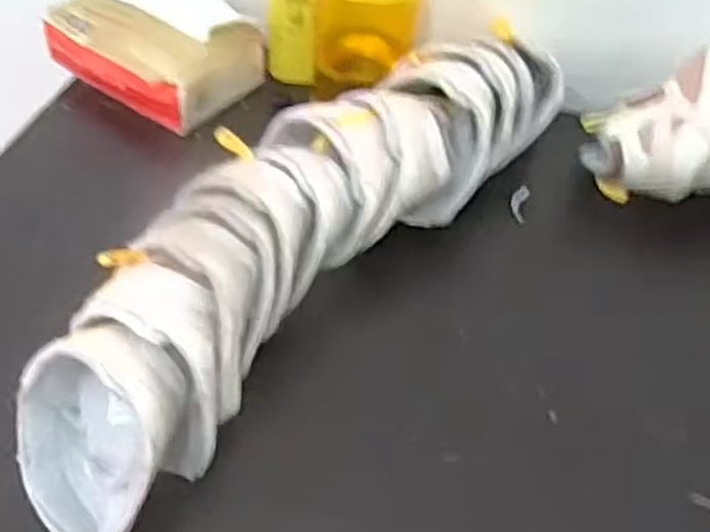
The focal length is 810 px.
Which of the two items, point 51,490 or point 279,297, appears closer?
point 51,490

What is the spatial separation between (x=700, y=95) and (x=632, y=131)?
46mm

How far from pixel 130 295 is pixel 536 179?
0.350m

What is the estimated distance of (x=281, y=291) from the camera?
44.4 cm

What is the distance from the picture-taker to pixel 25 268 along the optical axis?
0.566 m

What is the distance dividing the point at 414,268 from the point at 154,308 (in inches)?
10.13

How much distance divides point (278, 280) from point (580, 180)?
0.925 ft

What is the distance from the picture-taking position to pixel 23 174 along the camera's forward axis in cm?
57.9

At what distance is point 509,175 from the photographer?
2.076 ft

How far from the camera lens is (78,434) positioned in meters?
0.417

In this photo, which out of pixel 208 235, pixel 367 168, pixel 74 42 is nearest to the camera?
pixel 208 235

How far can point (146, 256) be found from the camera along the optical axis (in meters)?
0.426

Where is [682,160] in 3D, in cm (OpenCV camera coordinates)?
(21.1, -6.9, 55.8)

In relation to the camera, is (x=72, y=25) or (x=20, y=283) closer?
(x=20, y=283)

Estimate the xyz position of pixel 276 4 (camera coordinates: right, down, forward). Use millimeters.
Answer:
(-63, -206, 639)

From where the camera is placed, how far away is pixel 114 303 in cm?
39.0

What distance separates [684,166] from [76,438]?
1.372 ft

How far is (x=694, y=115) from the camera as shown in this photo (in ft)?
1.815

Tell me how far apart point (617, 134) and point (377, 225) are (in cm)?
18.7

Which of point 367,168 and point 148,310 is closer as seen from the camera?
point 148,310

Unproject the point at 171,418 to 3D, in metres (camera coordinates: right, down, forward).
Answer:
(-0.090, 0.075, 0.392)

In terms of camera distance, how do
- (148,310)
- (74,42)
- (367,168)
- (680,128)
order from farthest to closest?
(74,42) → (680,128) → (367,168) → (148,310)

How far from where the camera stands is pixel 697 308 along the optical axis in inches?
22.15
